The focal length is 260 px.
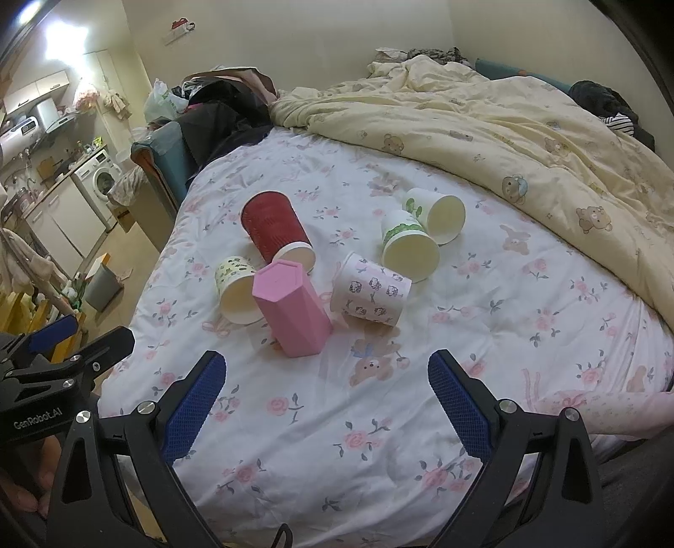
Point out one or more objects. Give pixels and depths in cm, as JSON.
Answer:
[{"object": "red ribbed cup", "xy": [274, 228], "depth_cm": 33.9}, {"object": "pink hexagonal cup", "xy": [293, 310], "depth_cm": 22.7}, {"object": "pink-print paper cup", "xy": [371, 293], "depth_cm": 24.9}, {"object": "yellow patterned paper cup", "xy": [236, 289], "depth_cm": 28.2}]

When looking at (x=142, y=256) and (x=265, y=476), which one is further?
(x=142, y=256)

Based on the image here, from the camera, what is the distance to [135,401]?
0.763 feet

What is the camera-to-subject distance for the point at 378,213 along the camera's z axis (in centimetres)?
41.7

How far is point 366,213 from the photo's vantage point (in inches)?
16.67

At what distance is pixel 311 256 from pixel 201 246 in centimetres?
23.2

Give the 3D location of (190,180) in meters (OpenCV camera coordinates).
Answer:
(-0.388, -0.286, 0.627)

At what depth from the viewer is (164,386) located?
25.5 centimetres

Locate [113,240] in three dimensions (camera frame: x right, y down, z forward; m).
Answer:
(-2.003, -0.382, 1.805)

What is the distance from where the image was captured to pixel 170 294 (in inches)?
14.40

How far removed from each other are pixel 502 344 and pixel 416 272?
13.5 cm

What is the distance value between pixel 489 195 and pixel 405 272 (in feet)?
0.81

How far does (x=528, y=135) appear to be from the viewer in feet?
1.32

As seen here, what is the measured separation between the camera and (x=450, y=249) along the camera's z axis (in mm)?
328

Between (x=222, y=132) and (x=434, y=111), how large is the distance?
797 mm

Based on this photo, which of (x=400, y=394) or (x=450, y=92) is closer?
(x=400, y=394)

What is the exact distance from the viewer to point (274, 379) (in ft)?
0.85

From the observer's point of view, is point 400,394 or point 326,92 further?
point 326,92
